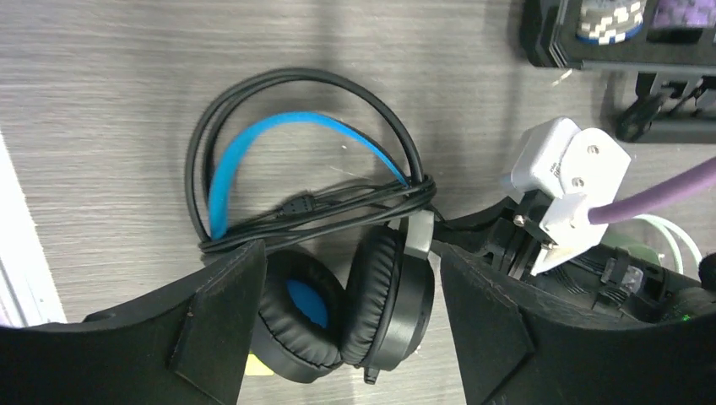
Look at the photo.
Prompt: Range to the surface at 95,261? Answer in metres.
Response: 0.301 m

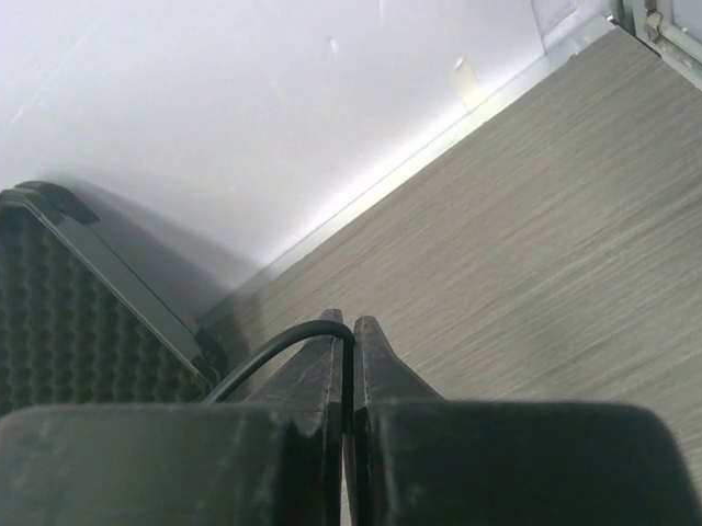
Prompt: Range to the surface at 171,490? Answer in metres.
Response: 0.031 m

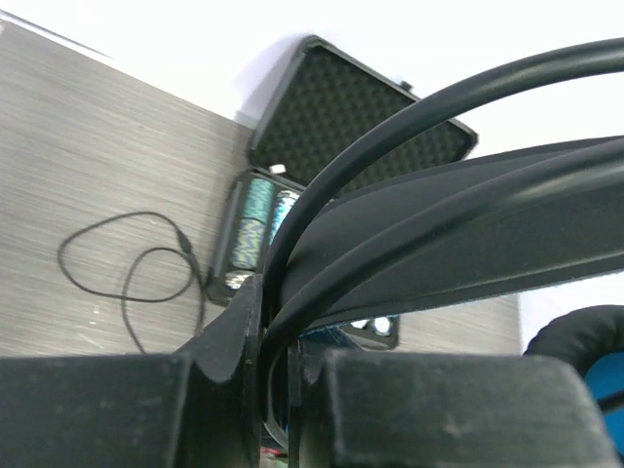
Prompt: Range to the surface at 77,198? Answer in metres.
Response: 0.557 m

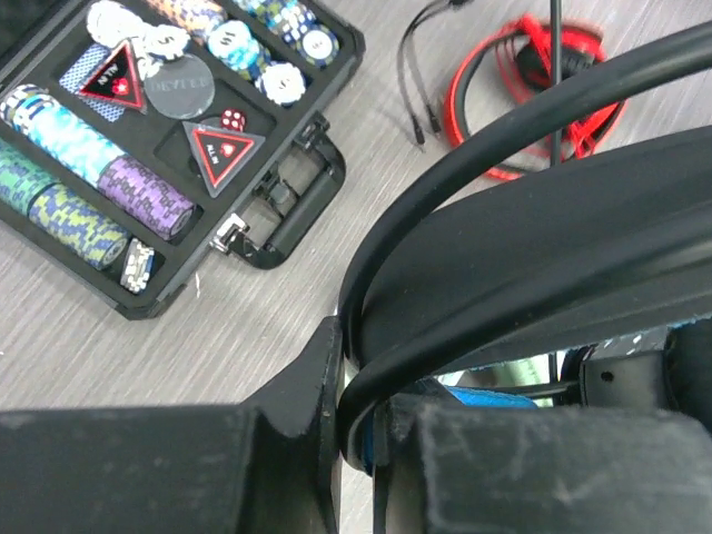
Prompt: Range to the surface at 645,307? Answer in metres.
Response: 0.071 m

